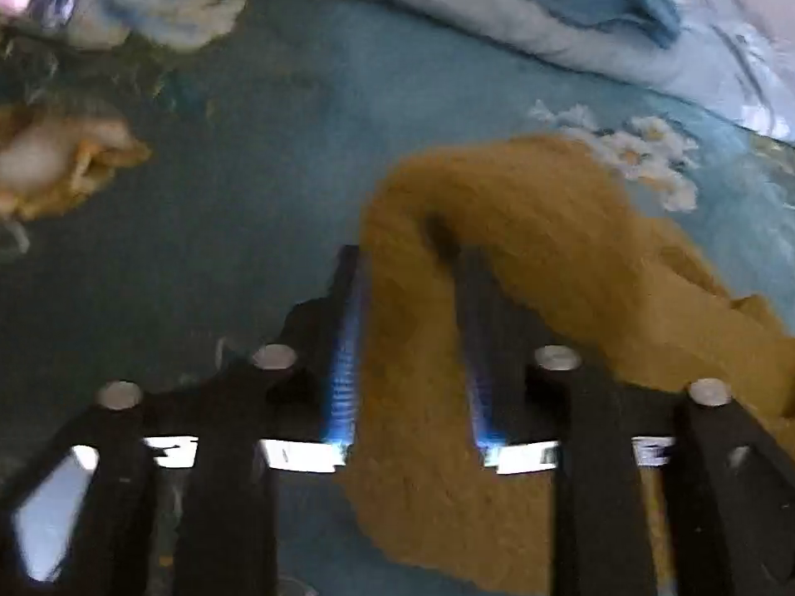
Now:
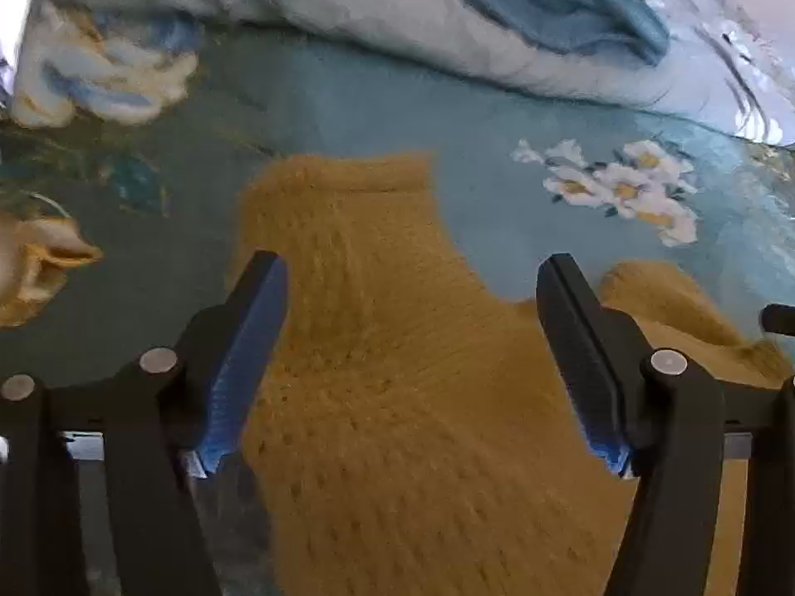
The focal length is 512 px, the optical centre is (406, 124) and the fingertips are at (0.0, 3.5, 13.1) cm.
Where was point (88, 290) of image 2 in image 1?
[135, 185]
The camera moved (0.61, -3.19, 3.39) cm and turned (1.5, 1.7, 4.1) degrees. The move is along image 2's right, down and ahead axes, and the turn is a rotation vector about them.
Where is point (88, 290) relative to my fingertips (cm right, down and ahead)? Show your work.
Match in image 1: (135, 185)
Lens distortion: too large to triangulate
Depth ≈ 20.3 cm
Right of the camera ≈ -15.4 cm
Down from the camera ≈ 8.0 cm
Offset = (right, down, depth) − fingertips = (-15.4, 8.0, 20.3) − (0.0, 3.5, 13.1) = (-15.4, 4.5, 7.2) cm
Between the fingers? no
